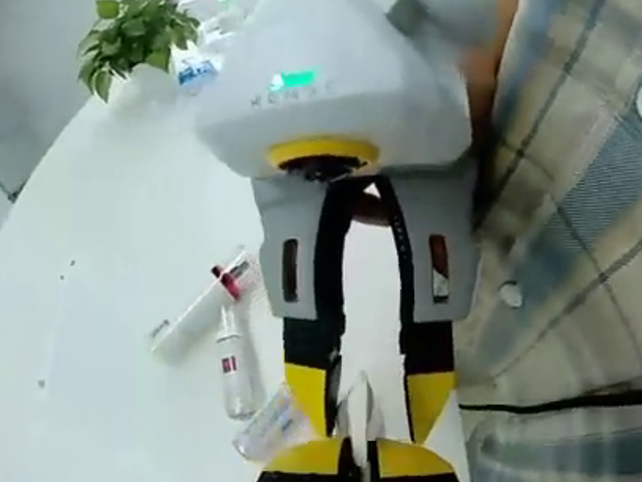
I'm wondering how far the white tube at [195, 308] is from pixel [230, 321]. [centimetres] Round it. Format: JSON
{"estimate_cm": 5}
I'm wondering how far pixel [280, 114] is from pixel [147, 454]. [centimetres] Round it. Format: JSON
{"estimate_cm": 39}
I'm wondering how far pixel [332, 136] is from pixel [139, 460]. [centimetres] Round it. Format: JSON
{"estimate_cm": 40}
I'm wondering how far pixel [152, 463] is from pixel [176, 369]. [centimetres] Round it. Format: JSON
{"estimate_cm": 12}
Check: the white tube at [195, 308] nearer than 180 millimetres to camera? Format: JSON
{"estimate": false}
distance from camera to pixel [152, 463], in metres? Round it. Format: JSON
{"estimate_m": 0.27}
